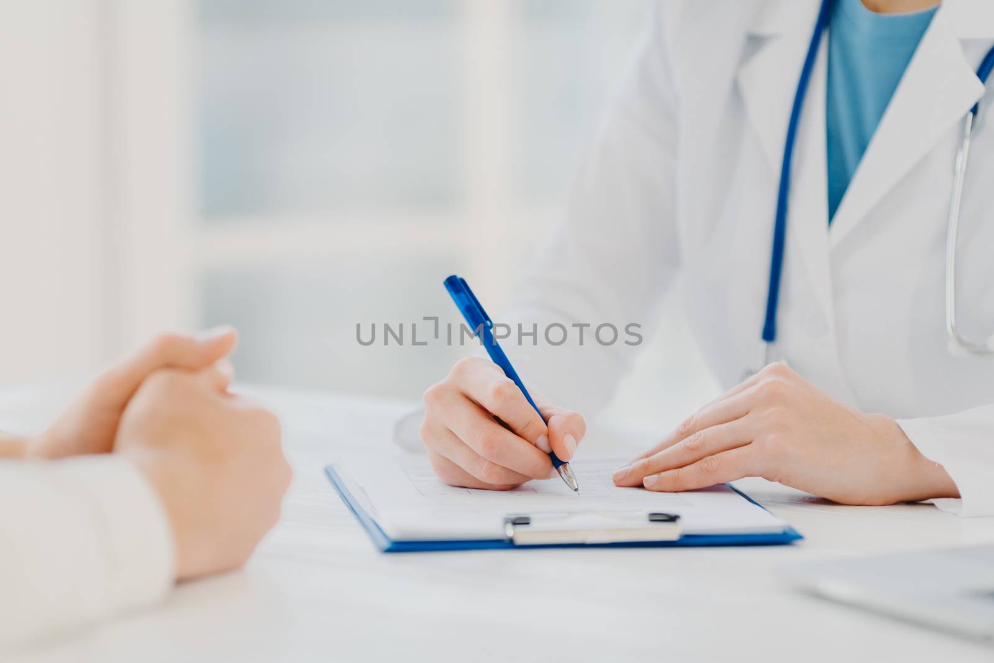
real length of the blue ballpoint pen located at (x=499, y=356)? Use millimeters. 150 mm.
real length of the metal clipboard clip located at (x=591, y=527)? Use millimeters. 86 mm.
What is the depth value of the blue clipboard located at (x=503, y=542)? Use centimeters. 72.5 cm.
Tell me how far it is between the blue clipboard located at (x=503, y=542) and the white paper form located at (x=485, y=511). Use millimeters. 47 mm.
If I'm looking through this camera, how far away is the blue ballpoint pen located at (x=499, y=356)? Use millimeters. 893 mm.
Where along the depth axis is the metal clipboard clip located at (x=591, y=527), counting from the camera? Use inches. 28.7 in.
